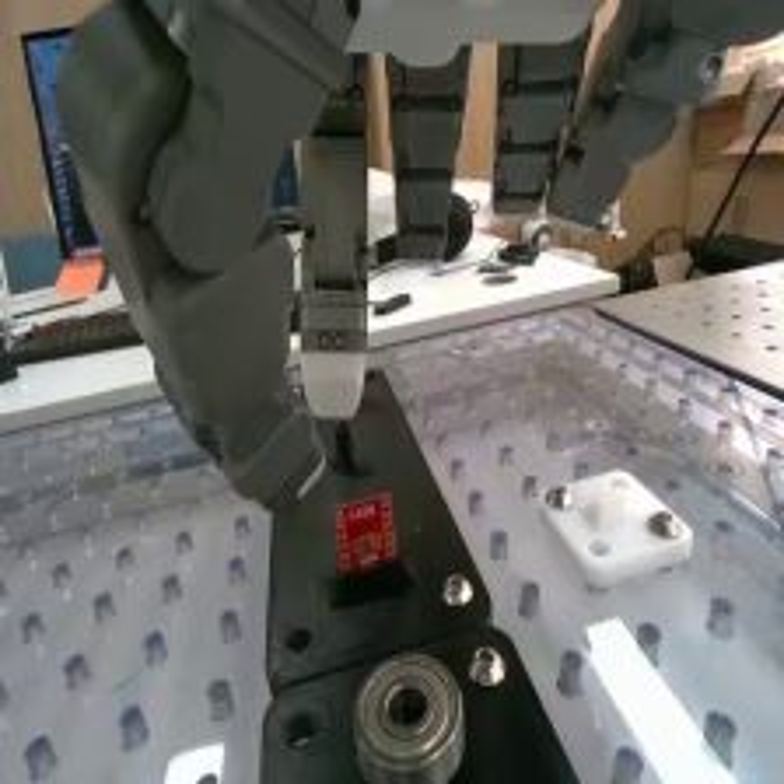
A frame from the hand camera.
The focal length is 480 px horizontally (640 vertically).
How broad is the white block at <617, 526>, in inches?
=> 1.5 in
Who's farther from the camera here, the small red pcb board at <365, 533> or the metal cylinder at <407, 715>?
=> the small red pcb board
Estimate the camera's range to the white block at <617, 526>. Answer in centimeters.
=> 16.7 cm
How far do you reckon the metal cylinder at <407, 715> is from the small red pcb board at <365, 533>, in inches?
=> 2.1 in
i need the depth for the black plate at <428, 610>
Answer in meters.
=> 0.146 m
